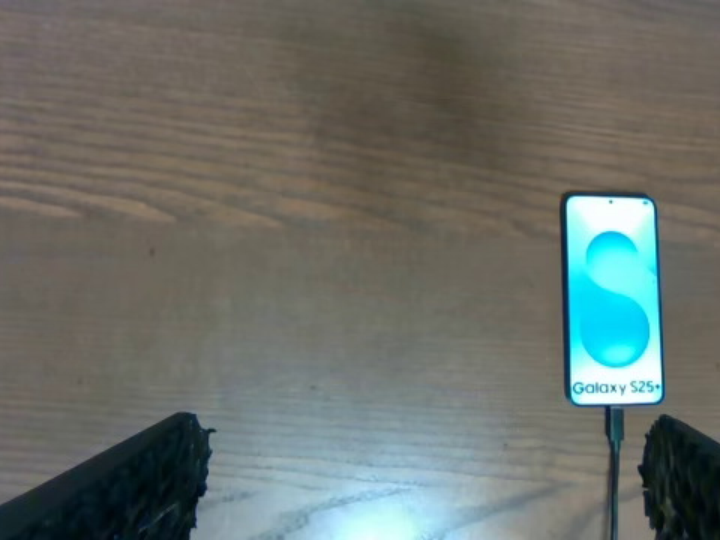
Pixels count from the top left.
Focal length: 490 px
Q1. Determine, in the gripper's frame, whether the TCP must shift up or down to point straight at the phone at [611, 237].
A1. Down

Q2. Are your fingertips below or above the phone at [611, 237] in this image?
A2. Below

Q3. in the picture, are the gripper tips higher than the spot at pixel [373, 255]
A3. No

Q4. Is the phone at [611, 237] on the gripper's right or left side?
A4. Right

